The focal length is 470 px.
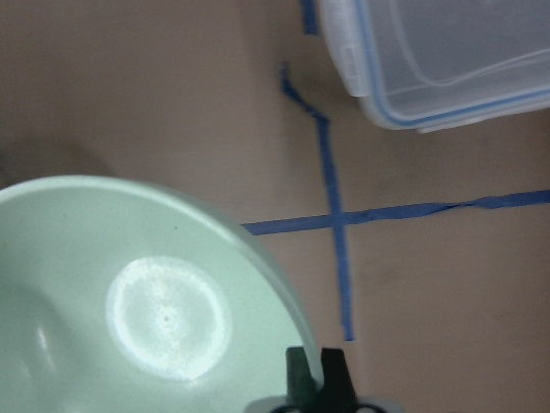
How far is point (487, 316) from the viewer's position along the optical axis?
1.179 ft

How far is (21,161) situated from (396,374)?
1.124 ft

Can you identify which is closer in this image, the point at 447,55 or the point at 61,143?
the point at 447,55

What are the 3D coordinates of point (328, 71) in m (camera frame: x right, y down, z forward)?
(0.038, -0.096, 0.332)

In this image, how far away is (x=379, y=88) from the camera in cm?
25.8

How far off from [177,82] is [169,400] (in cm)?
22.9

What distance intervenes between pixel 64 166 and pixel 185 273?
231 mm

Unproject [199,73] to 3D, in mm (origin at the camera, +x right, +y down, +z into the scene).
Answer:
(-55, -96, 341)

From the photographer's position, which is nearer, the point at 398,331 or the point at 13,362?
the point at 13,362

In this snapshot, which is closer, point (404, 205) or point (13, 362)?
point (13, 362)

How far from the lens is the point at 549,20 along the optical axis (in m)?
0.307

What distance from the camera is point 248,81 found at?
339 millimetres

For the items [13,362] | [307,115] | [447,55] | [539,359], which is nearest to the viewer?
[13,362]

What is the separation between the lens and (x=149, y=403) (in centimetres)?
19.2

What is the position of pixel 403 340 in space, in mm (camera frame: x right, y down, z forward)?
(102, 107, 372)

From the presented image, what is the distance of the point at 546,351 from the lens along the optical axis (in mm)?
361

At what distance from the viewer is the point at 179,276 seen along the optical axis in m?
0.186

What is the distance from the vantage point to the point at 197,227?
16.4 cm

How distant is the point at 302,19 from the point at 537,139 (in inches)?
7.31

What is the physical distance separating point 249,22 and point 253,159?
9.7cm

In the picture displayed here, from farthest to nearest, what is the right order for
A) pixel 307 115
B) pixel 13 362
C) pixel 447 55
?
1. pixel 307 115
2. pixel 447 55
3. pixel 13 362

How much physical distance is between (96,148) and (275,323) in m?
0.253

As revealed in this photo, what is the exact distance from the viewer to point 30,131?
364 millimetres
